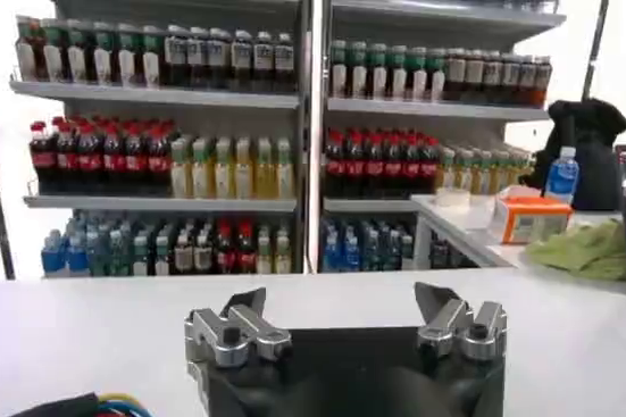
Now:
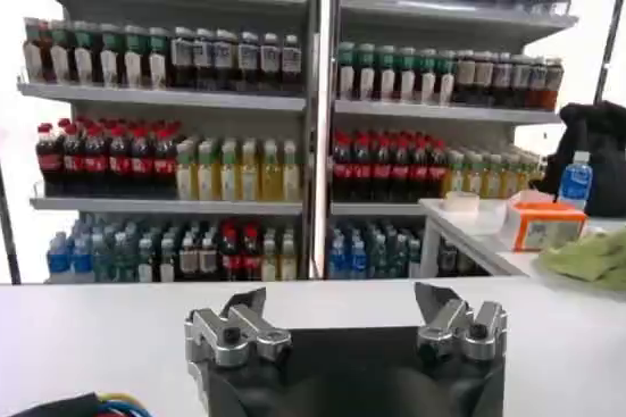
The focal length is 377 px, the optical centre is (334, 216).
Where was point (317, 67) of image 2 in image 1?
[310, 65]
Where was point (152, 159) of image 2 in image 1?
[147, 157]
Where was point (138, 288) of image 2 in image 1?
[135, 284]
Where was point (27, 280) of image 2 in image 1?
[23, 277]
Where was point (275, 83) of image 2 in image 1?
[268, 81]
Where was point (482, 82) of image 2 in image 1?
[472, 80]
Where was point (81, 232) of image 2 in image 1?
[75, 230]
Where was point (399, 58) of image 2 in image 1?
[391, 56]
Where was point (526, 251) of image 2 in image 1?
[514, 244]
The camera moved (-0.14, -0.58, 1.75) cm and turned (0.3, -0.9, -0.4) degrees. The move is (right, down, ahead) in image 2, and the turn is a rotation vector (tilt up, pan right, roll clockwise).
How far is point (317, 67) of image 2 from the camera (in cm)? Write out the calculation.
Same point in image 1: (310, 65)
Lens distortion: small
With the camera's turn undone = (310, 65) rotated by (-0.3, 0.9, 0.4) degrees = (317, 67)
Parallax in x = 317 - 317 = 0 px, too small to triangulate
Depth ≈ 112.1 cm
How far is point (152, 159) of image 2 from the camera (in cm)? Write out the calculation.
Same point in image 1: (147, 157)
Lens distortion: small
With the camera's turn undone = (147, 157) rotated by (-0.3, 0.9, 0.4) degrees = (155, 158)
Parallax in x = 155 - 152 = 3 px, too small to triangulate
Depth ≈ 126.8 cm
